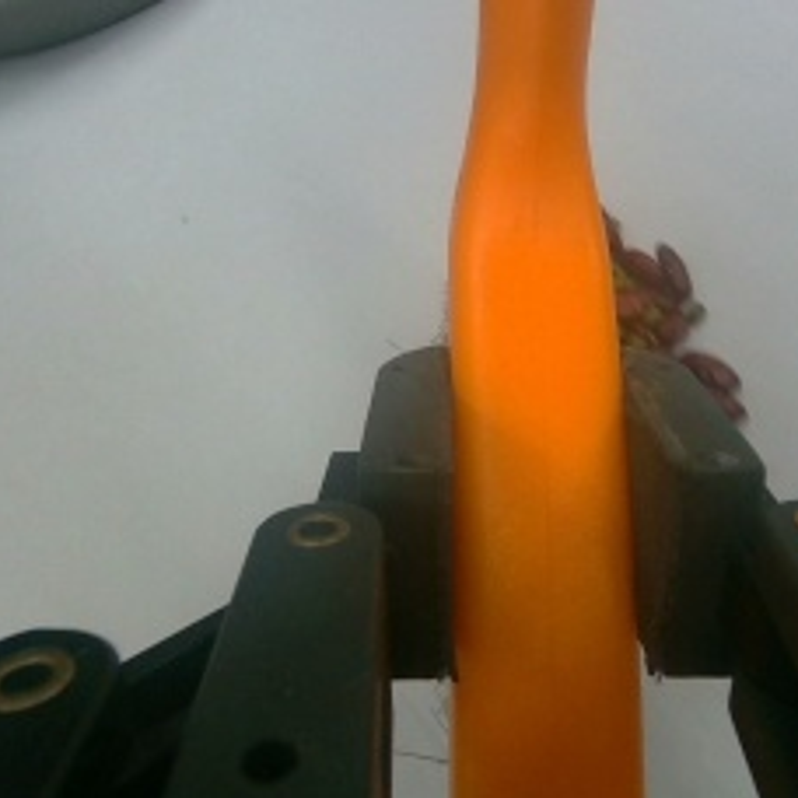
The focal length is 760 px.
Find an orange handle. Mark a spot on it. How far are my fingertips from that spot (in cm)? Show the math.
Where the fingertips would meet: at (531, 464), depth ≈ 11.2 cm
Orange handle: at (547, 712), depth ≈ 8.4 cm
Ahead = object depth − fingertip depth = 8.4 − 11.2 = -2.8 cm
Right of the fingertips ≈ 0.0 cm
Down from the fingertips ≈ 2.6 cm
Straight-line distance = √(ahead² + right² + down²) = √((-2.8)² + 0.0² + 2.6²) = 3.8 cm
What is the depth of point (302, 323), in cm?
22.3
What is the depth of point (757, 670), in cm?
7.4
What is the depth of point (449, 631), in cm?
7.9
